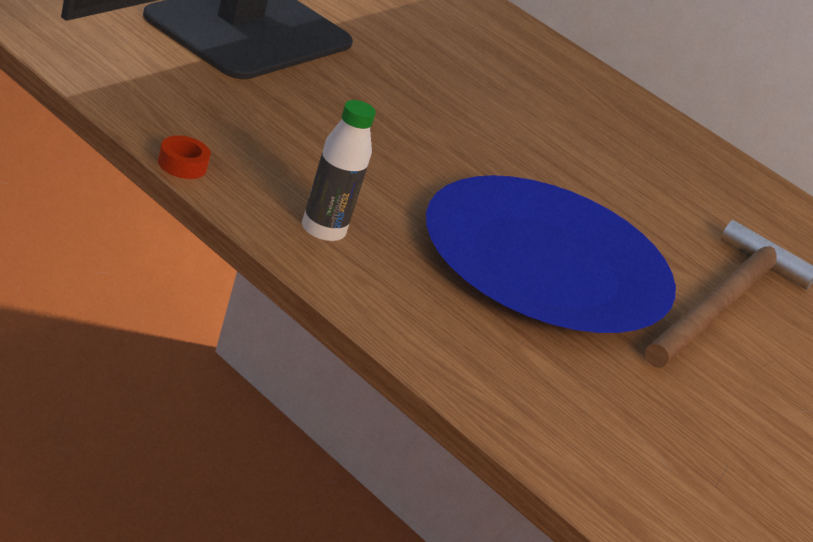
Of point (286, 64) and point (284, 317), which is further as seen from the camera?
point (284, 317)

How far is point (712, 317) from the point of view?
4.938 feet

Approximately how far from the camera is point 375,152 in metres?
1.623

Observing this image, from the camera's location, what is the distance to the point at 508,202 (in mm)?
1596

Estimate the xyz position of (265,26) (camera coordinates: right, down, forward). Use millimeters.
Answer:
(-168, -291, 1774)

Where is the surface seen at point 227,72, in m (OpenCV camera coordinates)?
(-0.200, -0.222, 1.666)

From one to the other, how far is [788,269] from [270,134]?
58.7 cm

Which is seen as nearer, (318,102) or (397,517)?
(318,102)

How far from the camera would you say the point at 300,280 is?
1387 mm

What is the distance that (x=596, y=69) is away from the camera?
1.971 metres

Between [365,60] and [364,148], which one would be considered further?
[365,60]

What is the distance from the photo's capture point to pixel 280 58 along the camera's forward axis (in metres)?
1.718

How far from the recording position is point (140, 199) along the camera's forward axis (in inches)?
120.32

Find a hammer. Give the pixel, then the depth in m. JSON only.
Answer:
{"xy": [730, 290], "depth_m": 1.548}

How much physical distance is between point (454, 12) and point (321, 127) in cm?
43.4

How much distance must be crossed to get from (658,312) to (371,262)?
292 mm

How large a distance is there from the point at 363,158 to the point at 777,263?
517mm

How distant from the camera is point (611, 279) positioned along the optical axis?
1.538 metres
